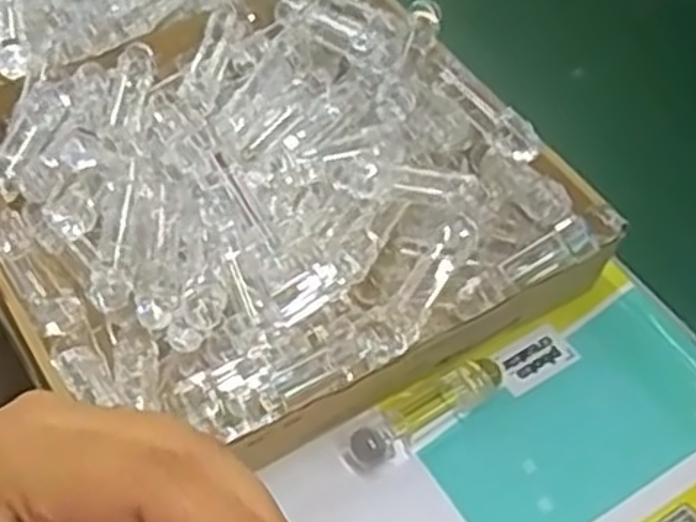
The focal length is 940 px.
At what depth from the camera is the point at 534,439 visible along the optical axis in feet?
1.699

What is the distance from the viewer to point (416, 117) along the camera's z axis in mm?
568

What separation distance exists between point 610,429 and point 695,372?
2.62 inches

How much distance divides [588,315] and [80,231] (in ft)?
0.975

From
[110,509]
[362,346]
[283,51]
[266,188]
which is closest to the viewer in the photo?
[110,509]

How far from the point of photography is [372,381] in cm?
48.3

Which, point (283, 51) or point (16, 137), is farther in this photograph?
point (283, 51)

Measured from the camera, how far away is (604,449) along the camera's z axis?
1.704 ft

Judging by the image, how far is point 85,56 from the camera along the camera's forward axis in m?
0.568

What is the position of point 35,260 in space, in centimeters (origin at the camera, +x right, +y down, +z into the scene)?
(-17.8, -0.1, 52.4)

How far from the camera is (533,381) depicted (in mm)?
539

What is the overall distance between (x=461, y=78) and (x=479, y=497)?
0.257 meters

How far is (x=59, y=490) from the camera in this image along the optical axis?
19.3cm

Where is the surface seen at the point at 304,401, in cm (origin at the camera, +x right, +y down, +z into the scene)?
(-2.1, 6.7, 45.0)

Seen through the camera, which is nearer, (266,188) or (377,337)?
(377,337)

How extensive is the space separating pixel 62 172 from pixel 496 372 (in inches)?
10.27

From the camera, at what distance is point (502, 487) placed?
498 millimetres

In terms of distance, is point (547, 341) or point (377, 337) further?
point (547, 341)

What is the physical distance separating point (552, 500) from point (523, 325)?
0.346 ft

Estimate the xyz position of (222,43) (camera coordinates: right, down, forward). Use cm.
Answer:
(-7.8, -13.6, 58.2)

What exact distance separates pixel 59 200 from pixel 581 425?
0.310 metres

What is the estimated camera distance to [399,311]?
1.661 ft

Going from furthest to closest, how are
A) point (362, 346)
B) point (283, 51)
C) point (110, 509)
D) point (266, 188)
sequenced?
point (283, 51) → point (266, 188) → point (362, 346) → point (110, 509)
